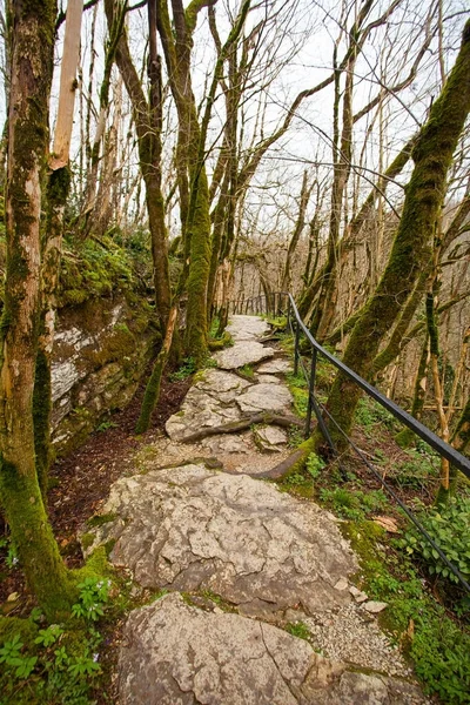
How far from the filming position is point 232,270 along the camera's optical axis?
8883 millimetres

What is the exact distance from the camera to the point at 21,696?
124 cm

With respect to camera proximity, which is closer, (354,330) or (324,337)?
(354,330)

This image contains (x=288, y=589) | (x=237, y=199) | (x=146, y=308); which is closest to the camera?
(x=288, y=589)

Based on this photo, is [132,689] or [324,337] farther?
[324,337]

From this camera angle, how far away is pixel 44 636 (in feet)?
4.60

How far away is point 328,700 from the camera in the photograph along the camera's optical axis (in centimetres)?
125

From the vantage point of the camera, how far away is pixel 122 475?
2.79 metres

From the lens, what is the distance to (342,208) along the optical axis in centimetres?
590

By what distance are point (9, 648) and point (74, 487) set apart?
4.66 feet

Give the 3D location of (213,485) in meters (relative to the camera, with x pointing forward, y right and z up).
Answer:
(2.52, -0.19, -1.14)

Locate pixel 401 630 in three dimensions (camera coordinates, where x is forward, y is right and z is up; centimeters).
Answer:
(150, 84, -140)

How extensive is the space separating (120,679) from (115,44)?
205 inches

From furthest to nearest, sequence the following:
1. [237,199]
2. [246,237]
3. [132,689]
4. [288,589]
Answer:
[246,237], [237,199], [288,589], [132,689]

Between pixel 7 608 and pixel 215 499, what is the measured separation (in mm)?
1350

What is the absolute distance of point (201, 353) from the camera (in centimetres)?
563

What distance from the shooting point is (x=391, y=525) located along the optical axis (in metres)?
2.16

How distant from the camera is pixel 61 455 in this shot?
9.89ft

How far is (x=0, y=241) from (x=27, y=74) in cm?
189

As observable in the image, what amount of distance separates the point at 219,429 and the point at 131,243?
485cm

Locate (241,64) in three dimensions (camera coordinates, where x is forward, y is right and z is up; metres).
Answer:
(4.08, 0.09, 3.98)

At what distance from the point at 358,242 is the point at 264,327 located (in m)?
3.73

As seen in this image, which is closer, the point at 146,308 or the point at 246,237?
the point at 146,308
